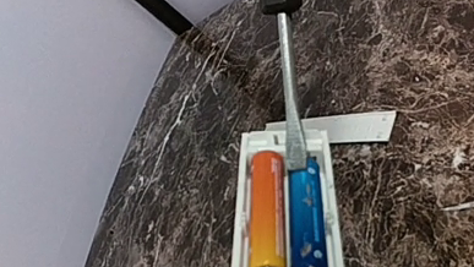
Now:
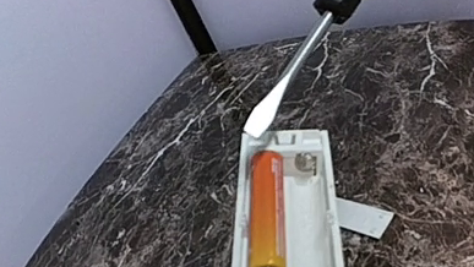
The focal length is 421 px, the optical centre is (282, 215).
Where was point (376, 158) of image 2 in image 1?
[364, 65]
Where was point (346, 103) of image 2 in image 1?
[322, 25]
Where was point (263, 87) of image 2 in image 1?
[242, 40]
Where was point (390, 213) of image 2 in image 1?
[392, 112]
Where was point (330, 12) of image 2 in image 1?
moved
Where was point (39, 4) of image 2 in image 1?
[5, 48]
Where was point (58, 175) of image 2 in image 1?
[81, 196]
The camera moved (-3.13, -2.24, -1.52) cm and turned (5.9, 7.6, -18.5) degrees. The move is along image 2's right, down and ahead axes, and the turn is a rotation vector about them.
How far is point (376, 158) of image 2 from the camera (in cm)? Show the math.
Match in image 1: (364, 65)
Lens distortion: too large to triangulate
Estimated depth ≈ 41.0 cm
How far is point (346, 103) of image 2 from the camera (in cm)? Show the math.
Match in image 1: (322, 25)
Lens distortion: too large to triangulate
Estimated depth ≈ 49.5 cm
